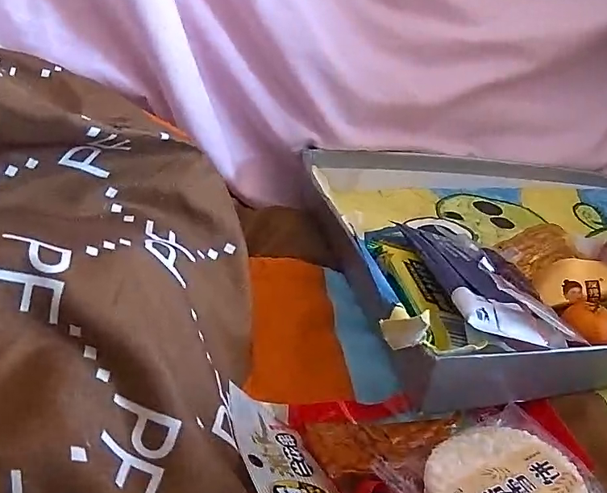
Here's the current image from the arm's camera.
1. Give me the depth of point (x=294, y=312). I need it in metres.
0.319
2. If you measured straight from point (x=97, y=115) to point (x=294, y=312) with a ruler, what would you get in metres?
0.150
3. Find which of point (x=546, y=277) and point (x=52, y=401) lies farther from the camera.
point (x=546, y=277)
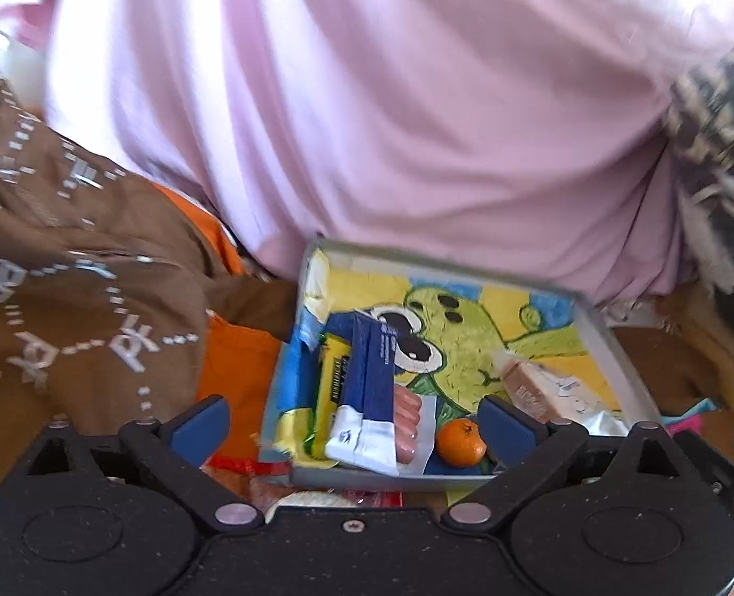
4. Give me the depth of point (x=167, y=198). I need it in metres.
0.286
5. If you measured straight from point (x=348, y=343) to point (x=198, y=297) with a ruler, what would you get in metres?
0.124
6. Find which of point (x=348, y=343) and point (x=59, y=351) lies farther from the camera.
point (x=348, y=343)
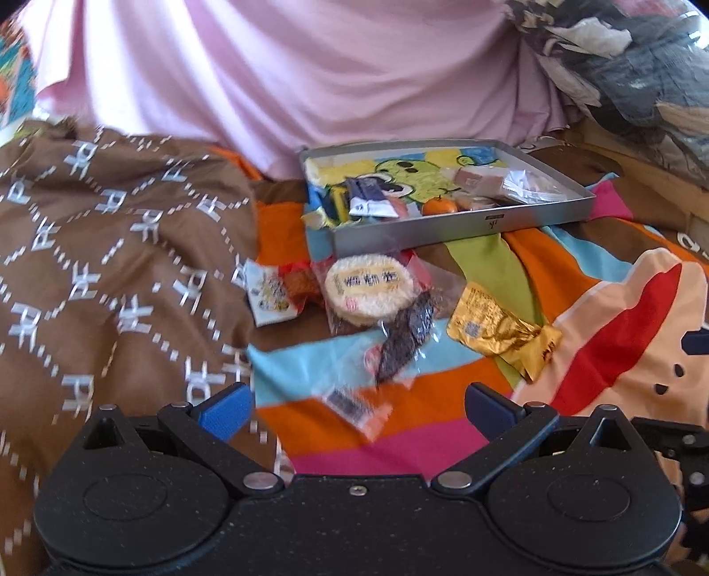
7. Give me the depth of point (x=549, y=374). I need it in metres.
0.247
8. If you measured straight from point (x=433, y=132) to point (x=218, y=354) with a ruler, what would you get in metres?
0.480
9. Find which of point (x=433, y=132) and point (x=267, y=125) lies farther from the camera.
point (x=433, y=132)
